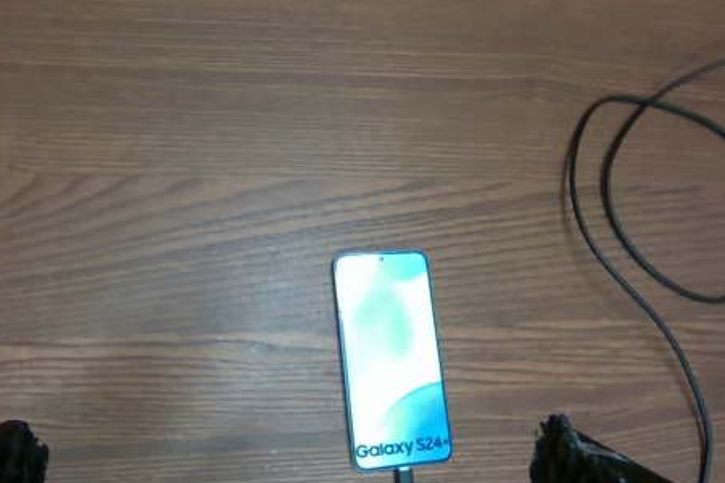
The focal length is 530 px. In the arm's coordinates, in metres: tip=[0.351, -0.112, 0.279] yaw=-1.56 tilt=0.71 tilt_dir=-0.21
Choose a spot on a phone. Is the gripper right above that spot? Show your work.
Phone: at (398, 421)
Going straight down, the gripper lands at: (217, 404)
Offset right in the image ≈ 0.131 m
Offset up in the image ≈ -0.011 m
Image right, in the arm's axes = (cos(yaw), sin(yaw)) = (cos(-1.56), sin(-1.56)) = (0.011, -1.000)
Image up, in the arm's axes = (-sin(yaw), cos(yaw)) = (1.000, 0.011)
Move = offset right × image right + offset up × image up = 0.131 × (0.011, -1.000) + (-0.011) × (1.000, 0.011) = (-0.010, -0.131) m
Goal = tip + move = (0.351, -0.112) + (-0.010, -0.131) = (0.341, -0.243) m
Distance to move = √((-0.010)² + (-0.131)²) = 0.131 m
Lined up (within 0.02 m)? 0.131 ≥ 0.02, so no
